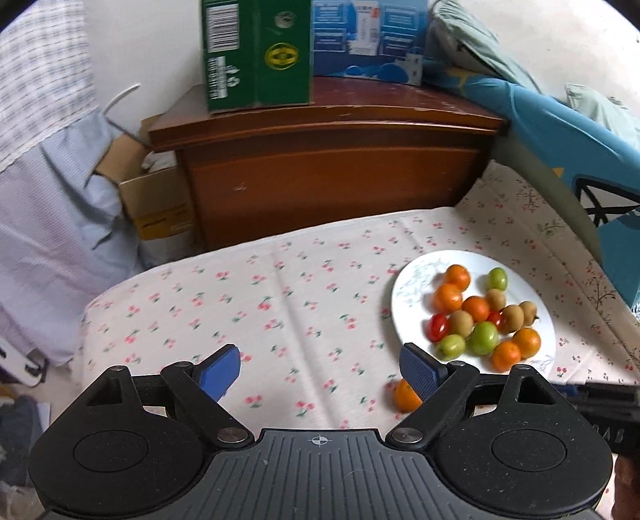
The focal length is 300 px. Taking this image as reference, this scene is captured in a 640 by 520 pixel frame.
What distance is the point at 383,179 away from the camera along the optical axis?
39.7 centimetres

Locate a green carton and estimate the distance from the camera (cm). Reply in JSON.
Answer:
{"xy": [256, 55], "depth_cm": 23.6}

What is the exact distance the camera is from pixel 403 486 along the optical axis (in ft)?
0.138

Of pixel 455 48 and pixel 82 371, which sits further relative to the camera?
pixel 455 48

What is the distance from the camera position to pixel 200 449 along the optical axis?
52mm

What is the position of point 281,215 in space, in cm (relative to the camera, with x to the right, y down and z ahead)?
(-5.4, -8.3, 39.9)

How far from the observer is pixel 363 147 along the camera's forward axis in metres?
0.353

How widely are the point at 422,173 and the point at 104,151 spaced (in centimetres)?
56.1

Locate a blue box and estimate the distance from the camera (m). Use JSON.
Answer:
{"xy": [368, 36], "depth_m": 0.418}

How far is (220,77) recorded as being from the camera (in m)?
0.247

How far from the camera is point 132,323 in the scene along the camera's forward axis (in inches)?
11.18

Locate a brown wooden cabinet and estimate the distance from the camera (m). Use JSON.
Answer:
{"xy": [331, 176], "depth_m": 0.375}

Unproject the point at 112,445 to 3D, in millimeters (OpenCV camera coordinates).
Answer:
(-45, 37, 45)

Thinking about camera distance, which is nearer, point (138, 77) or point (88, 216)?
point (88, 216)

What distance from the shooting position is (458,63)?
1.347 feet

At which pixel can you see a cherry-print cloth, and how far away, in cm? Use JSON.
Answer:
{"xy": [303, 296], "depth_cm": 32.1}

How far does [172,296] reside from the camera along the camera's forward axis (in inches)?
12.31

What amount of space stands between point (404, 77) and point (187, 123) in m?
0.420

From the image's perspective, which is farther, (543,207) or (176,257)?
(176,257)

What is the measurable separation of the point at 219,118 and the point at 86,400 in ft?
0.958

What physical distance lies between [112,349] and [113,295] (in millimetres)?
81
